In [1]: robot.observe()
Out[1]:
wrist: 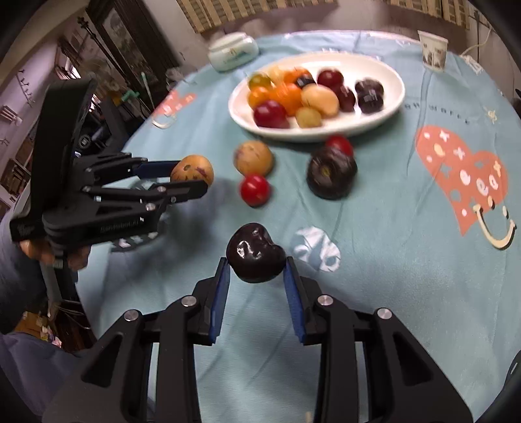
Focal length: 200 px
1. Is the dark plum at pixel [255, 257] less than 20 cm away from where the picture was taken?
yes
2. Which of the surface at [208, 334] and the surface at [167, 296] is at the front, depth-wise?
the surface at [208, 334]
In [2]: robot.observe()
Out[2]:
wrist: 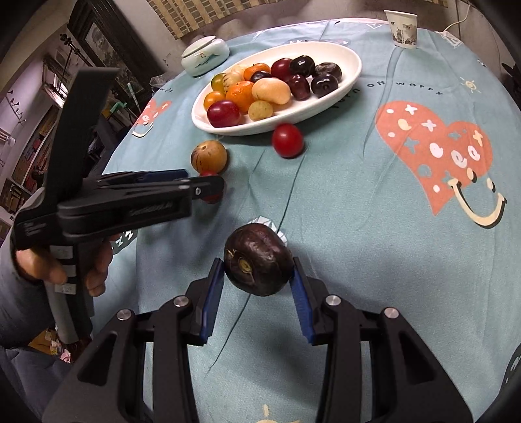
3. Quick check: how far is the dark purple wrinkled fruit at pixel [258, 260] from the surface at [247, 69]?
approx. 28.9 cm
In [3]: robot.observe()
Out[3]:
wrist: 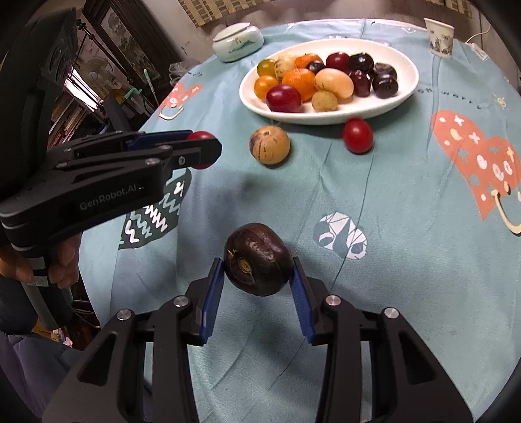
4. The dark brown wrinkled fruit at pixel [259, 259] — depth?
approx. 10.3 cm
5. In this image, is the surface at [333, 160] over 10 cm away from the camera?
yes
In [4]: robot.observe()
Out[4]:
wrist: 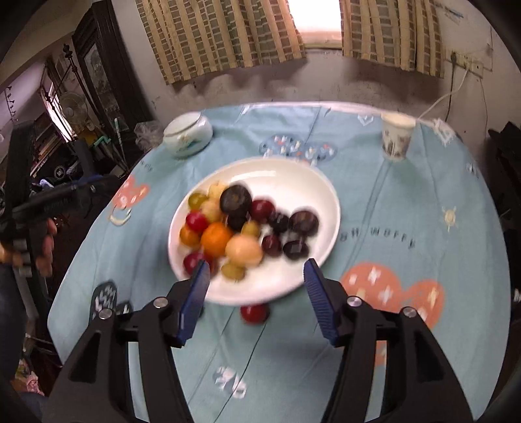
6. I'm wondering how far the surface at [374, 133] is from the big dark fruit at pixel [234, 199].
approx. 34.9 cm
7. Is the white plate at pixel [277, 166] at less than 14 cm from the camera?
no
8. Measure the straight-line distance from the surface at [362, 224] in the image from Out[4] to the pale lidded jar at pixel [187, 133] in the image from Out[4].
approx. 42.2 cm
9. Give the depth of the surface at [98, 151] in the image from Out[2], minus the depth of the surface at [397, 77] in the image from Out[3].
237.6 cm
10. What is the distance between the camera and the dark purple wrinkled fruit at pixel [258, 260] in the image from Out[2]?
approx. 10.1 cm
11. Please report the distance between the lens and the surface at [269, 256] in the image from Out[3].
approx. 10.2 cm
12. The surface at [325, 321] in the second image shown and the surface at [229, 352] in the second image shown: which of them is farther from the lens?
the surface at [229, 352] in the second image shown
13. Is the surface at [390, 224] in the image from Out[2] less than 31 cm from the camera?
yes
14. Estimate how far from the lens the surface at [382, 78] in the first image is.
approx. 20.1 cm
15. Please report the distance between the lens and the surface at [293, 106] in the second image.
approx. 21.2 cm
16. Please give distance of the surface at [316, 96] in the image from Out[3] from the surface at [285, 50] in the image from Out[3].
approx. 19.1 cm
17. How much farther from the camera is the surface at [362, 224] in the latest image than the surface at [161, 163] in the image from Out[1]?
7.6 cm
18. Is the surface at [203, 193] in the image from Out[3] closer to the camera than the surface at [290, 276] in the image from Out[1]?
no
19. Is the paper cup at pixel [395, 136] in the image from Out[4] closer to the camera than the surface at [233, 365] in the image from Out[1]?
no
